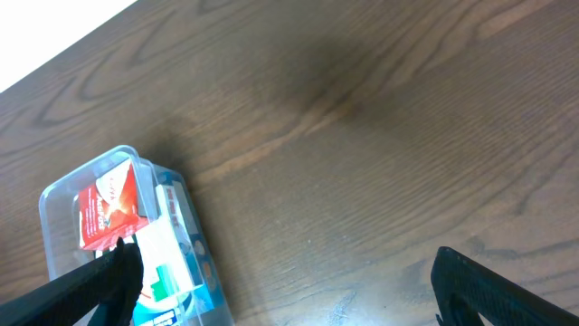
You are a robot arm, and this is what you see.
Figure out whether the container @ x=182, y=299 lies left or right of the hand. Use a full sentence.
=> From the hand's current position, the container @ x=182, y=299 is to the left.
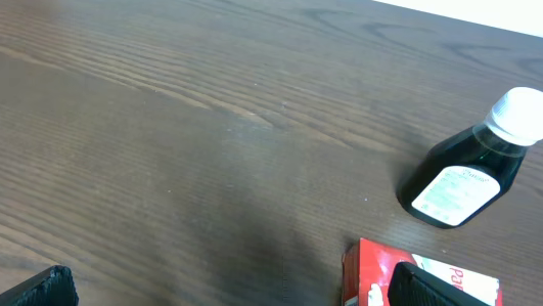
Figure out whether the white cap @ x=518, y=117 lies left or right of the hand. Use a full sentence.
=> From the hand's current position, the white cap @ x=518, y=117 is to the right.
